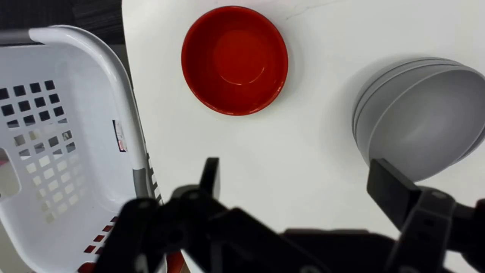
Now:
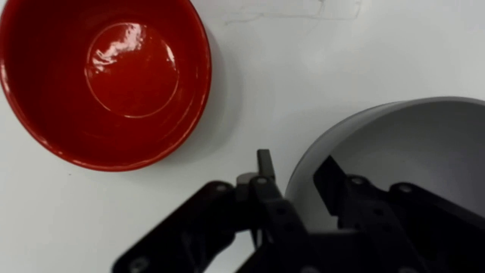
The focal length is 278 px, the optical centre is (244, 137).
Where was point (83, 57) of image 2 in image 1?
[212, 52]
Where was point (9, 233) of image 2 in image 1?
[190, 153]
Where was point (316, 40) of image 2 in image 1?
[344, 16]
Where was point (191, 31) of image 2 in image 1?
[272, 33]
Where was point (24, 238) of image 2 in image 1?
[197, 155]
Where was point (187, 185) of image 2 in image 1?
[278, 115]
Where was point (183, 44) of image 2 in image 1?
[266, 37]
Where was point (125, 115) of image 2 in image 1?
[236, 83]
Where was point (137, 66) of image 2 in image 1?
[241, 54]
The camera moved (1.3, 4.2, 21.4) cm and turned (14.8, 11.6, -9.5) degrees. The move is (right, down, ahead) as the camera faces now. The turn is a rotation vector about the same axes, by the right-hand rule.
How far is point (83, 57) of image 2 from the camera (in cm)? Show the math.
In image 1: (212, 52)
Lens distortion: small
Without the rotation = (212, 52) rotated by (-14.8, -11.6, 9.5) degrees = (164, 116)
Parallax in x = 164 - 83 = 81 px
Pixels from centre = 164 - 244 = -80 px
Depth = (focal length · move right - pixels from centre · move ahead) / parallax = (278 · 1.3 - (-80) · 21.4) / 81 = (361.4 - (-1712)) / 81 = 2073.4 / 81 = 25.6 cm
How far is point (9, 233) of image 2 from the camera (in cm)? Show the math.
In image 1: (190, 153)
Lens distortion: small
Without the rotation = (190, 153) rotated by (-14.8, -11.6, 9.5) degrees = (115, 216)
Parallax in x = 115 - 9 = 106 px
Pixels from centre = 115 - 244 = -129 px
Depth = (focal length · move right - pixels from centre · move ahead) / parallax = (278 · 1.3 - (-129) · 21.4) / 106 = (361.4 - (-2760.6)) / 106 = 3122 / 106 = 29.5 cm
